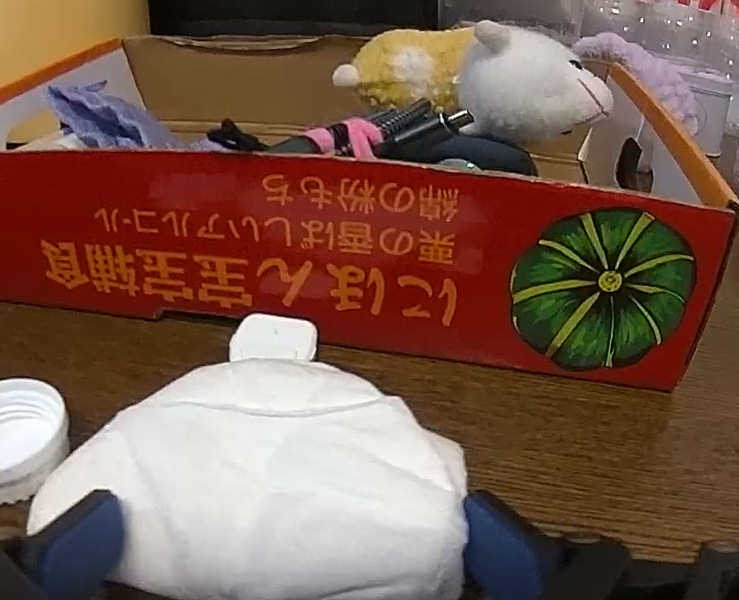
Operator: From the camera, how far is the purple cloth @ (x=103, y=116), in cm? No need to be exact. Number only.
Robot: 27
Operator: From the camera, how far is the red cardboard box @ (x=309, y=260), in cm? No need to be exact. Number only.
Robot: 21
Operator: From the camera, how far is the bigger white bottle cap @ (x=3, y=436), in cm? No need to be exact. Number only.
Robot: 16
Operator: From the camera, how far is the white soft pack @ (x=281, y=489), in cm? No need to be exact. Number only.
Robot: 12
